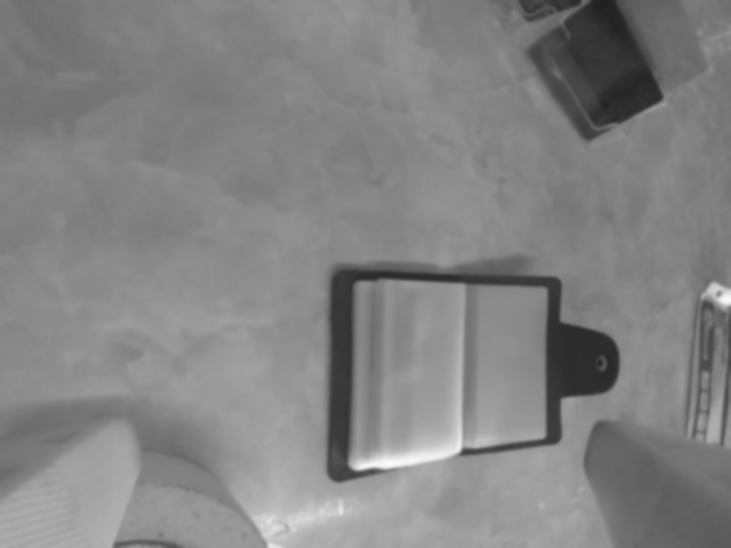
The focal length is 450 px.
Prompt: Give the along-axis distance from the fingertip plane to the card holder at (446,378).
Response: ~13 centimetres

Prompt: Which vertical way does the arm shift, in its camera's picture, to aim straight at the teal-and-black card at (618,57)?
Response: up

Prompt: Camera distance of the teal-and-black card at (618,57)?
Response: ~30 centimetres

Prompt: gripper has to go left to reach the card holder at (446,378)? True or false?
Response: false

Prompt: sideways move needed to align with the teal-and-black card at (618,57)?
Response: 17 centimetres right

